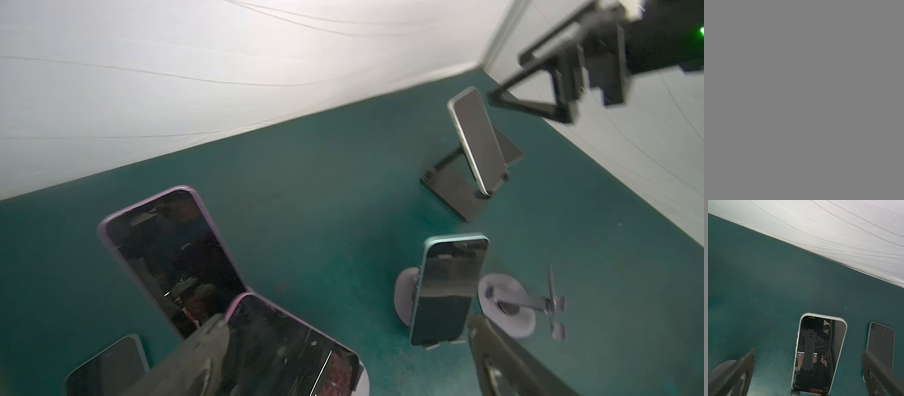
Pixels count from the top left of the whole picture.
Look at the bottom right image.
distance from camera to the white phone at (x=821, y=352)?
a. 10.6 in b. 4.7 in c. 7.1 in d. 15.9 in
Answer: c
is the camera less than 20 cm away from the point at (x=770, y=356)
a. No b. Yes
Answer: a
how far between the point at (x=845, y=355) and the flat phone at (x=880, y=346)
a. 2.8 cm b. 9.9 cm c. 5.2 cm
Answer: b
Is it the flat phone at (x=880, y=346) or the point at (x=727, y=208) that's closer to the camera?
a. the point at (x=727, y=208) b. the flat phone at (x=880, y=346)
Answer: b
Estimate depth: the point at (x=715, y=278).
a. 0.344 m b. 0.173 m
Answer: a
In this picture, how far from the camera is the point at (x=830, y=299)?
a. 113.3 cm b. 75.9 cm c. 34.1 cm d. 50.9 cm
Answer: c
